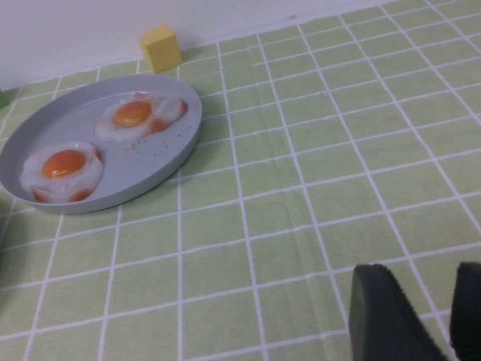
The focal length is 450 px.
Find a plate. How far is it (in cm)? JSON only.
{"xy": [138, 167], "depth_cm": 38.8}
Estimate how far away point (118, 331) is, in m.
0.28
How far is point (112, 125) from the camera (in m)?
0.43
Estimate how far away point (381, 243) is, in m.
0.29
